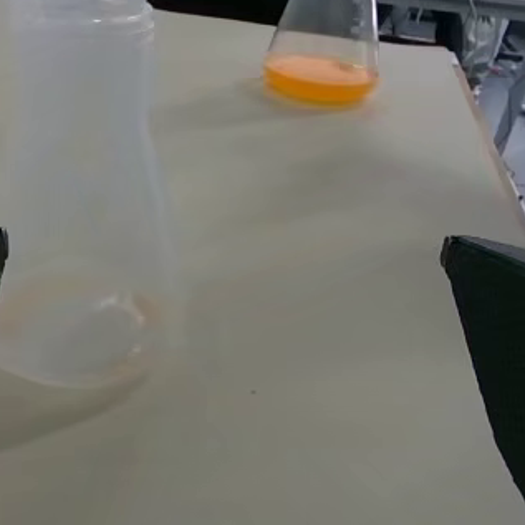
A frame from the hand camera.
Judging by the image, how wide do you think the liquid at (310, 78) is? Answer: 38 millimetres
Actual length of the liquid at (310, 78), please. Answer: 90 millimetres
